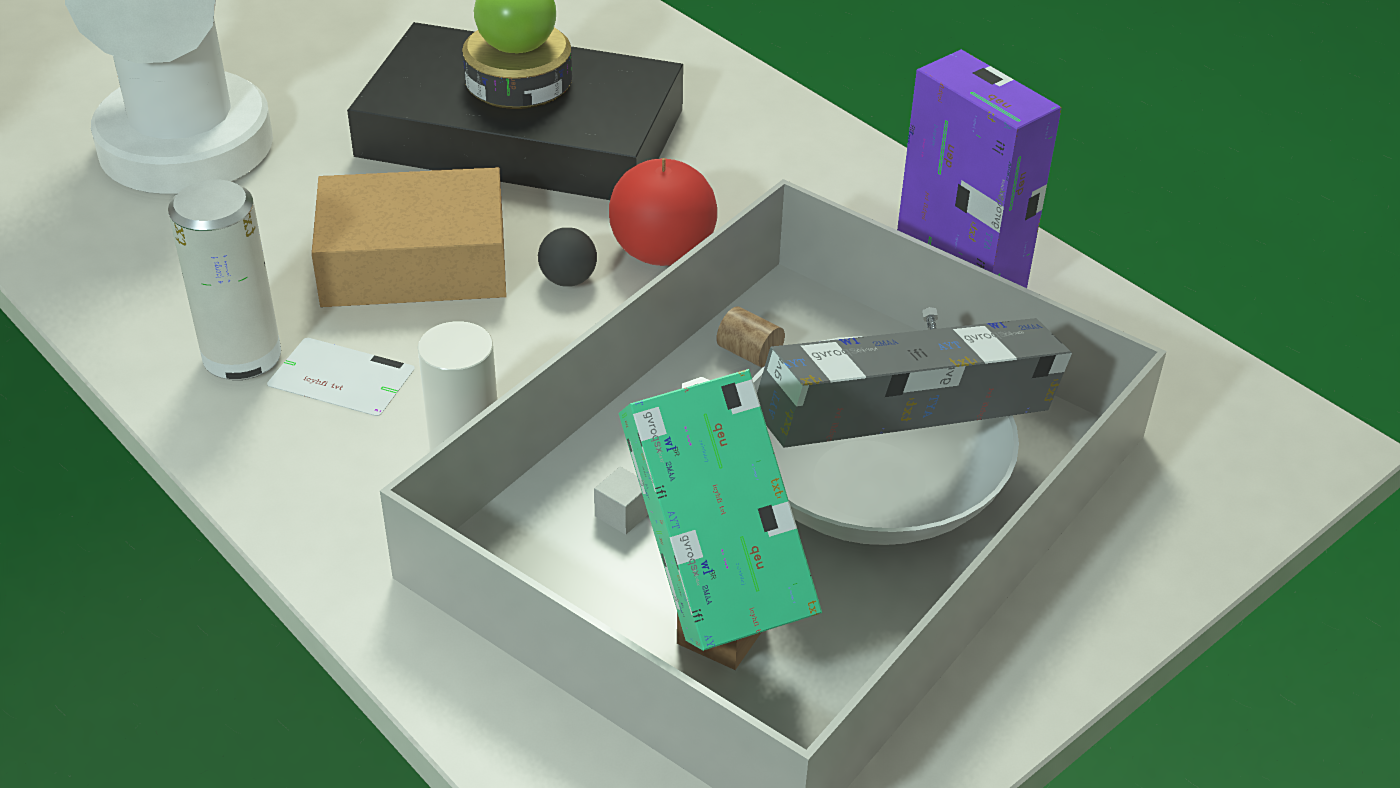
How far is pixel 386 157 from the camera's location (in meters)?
1.35

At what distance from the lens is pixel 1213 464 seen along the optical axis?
112.2 centimetres

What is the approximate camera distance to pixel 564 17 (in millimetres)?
1531

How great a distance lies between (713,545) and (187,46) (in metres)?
0.62

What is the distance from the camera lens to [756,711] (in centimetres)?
96.2

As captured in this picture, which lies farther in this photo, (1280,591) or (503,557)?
(1280,591)

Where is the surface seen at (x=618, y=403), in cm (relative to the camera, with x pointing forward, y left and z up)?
(114.9, 5.5, -0.6)

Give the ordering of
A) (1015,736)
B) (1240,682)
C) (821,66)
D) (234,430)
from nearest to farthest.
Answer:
(1015,736) → (234,430) → (1240,682) → (821,66)

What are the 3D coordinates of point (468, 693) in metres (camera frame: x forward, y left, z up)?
(0.971, 0.131, -0.170)

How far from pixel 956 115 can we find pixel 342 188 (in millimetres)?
444

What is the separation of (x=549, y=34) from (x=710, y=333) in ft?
0.94

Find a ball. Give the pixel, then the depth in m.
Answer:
(567, 256), 1.216 m

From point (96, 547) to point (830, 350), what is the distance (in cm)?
144.4

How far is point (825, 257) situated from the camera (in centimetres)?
123.2

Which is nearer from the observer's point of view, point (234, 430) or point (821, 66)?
point (234, 430)

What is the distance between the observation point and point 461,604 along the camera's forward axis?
3.268ft

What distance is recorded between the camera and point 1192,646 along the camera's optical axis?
40.08 inches

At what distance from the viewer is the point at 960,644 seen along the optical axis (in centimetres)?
99.1
